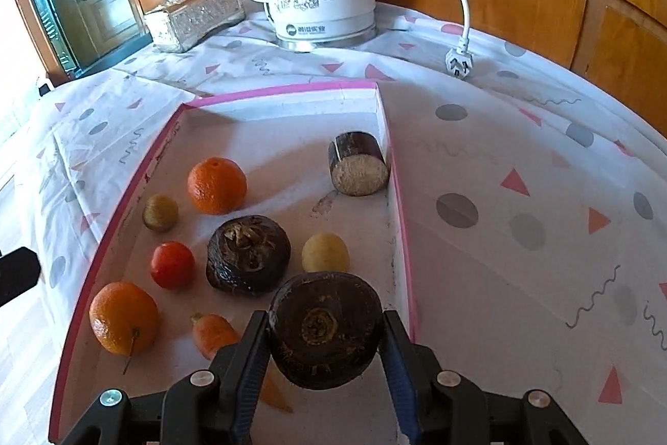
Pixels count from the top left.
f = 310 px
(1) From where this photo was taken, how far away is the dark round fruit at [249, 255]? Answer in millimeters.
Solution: 157
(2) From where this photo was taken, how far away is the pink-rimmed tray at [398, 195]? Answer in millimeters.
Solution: 164
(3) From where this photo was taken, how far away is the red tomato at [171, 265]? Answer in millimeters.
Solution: 160
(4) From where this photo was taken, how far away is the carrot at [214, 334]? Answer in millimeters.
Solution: 137
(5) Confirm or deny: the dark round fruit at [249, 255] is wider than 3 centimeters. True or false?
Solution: true
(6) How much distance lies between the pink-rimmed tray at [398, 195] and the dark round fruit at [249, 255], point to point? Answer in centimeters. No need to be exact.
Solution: 8
